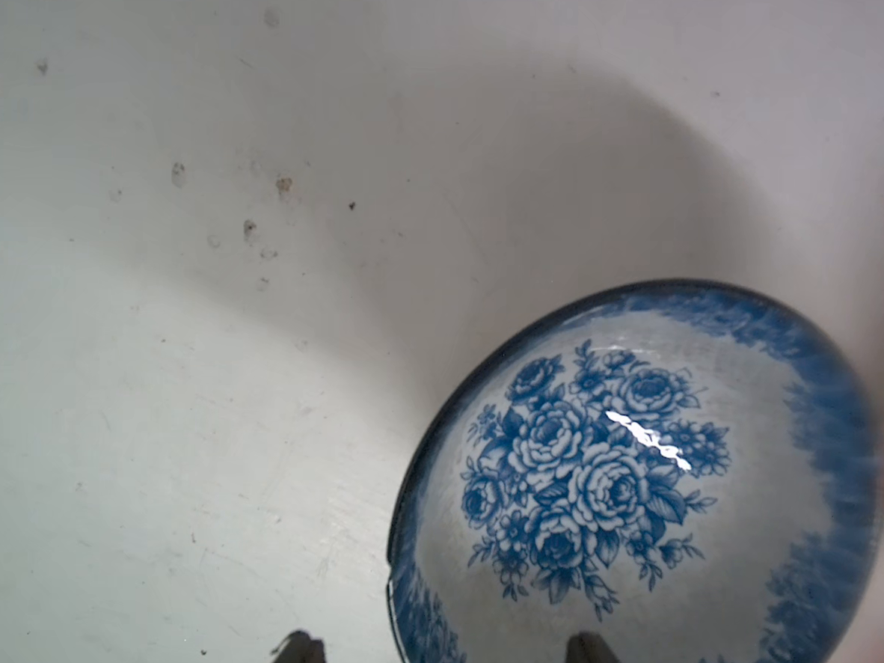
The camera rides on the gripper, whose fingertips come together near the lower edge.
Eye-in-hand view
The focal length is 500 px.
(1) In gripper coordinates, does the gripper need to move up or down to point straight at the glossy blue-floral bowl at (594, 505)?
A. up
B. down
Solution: B. down
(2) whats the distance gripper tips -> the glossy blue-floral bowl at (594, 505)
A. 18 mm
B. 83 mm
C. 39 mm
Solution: B. 83 mm
